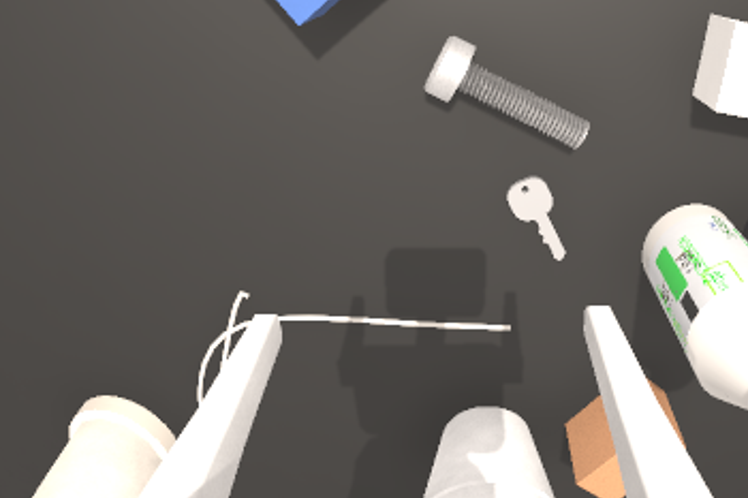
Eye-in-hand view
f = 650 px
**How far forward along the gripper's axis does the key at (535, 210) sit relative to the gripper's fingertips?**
Looks like 19.0 cm.

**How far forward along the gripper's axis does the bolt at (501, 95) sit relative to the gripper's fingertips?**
Looks like 17.5 cm.

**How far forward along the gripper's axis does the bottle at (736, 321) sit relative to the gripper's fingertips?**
Looks like 8.3 cm.

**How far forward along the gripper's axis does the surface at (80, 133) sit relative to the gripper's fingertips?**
Looks like 19.8 cm.

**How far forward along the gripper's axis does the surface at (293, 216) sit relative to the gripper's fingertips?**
Looks like 19.5 cm.

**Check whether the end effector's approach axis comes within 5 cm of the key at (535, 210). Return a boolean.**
false

